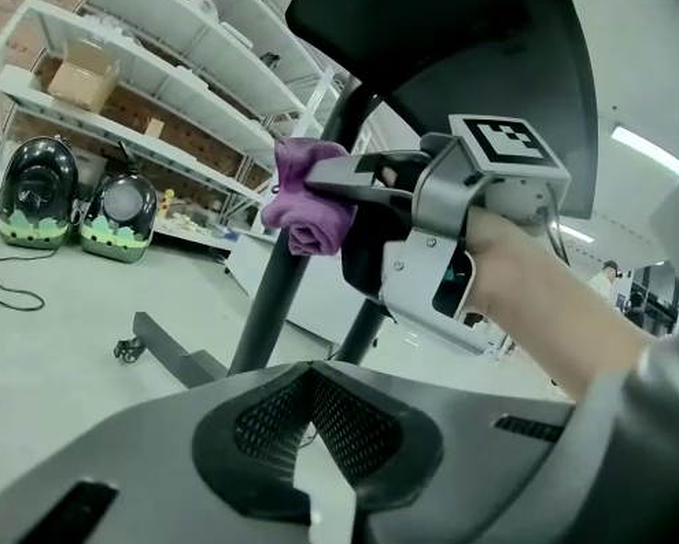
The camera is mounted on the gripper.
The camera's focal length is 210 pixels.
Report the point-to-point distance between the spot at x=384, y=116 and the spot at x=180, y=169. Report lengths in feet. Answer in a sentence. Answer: I'd say 10.2 feet.
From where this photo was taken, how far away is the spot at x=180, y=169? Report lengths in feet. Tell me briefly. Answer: Close to 4.2 feet.
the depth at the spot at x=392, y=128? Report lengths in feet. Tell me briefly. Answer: Somewhere near 10.4 feet.
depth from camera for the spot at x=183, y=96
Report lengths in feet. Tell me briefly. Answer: Roughly 2.7 feet from the viewpoint.
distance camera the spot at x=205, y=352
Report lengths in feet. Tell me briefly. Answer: 1.0 feet, roughly.
